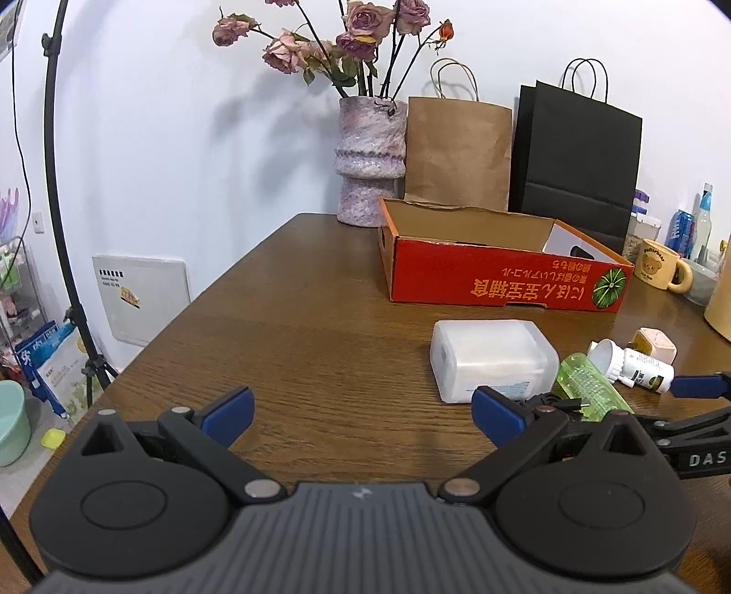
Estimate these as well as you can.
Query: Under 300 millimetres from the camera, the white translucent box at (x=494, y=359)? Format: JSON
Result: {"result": true}
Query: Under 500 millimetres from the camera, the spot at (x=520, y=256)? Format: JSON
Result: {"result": true}
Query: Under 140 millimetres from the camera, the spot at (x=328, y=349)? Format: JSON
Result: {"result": false}
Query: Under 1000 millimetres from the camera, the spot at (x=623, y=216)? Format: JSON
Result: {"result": true}
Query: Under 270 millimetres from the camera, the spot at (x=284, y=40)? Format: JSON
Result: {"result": false}
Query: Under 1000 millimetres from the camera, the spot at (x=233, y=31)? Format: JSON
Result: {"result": true}
